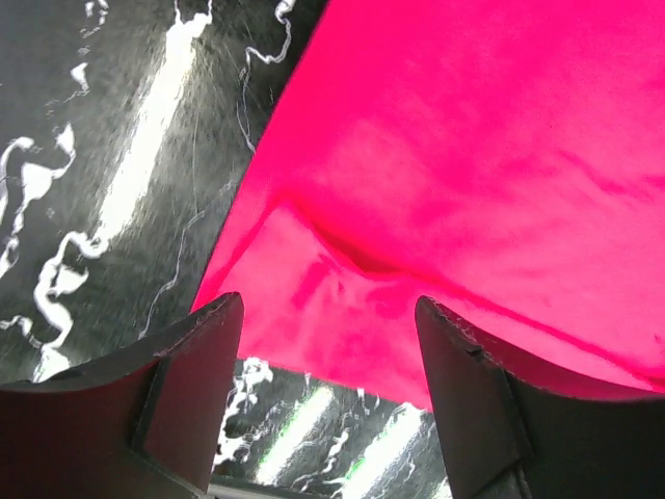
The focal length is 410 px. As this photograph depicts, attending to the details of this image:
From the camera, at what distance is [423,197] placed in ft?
0.818

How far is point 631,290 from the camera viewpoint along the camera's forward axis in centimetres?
31.9

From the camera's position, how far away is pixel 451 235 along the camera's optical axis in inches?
10.42

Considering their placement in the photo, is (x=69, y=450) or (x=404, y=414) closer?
(x=69, y=450)

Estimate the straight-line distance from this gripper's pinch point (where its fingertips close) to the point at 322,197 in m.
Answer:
0.102

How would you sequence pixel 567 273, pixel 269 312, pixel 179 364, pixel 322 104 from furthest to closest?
pixel 567 273, pixel 269 312, pixel 322 104, pixel 179 364

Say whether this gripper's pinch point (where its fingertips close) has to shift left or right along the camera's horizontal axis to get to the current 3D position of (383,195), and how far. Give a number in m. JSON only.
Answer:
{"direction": "right", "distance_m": 0.032}

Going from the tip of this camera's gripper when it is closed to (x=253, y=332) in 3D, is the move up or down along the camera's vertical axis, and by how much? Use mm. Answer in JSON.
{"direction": "down", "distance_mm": 33}

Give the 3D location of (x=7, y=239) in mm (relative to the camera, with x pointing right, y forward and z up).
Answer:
(-182, 223, 8)

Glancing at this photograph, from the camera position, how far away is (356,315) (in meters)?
0.279

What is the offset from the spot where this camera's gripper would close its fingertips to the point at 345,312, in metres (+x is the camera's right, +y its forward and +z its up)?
(0.010, 0.126, -0.021)

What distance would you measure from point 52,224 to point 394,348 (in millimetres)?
233

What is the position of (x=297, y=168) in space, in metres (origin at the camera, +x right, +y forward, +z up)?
(-0.020, 0.228, 0.048)

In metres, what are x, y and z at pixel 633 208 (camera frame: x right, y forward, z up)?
(0.210, 0.281, 0.032)

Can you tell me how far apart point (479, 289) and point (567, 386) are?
9.19 inches

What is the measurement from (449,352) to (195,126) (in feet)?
0.569

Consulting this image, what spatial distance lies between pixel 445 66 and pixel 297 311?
0.171m

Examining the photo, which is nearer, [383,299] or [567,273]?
[383,299]

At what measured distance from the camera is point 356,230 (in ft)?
0.819

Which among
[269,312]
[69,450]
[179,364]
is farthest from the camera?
[269,312]

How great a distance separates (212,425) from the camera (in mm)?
115

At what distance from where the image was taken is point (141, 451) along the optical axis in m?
0.073

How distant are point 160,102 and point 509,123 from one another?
0.635 feet

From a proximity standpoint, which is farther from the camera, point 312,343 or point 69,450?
point 312,343

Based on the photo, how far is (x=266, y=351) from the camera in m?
0.277

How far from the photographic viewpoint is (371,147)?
230 mm

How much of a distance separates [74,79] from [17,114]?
0.034 meters
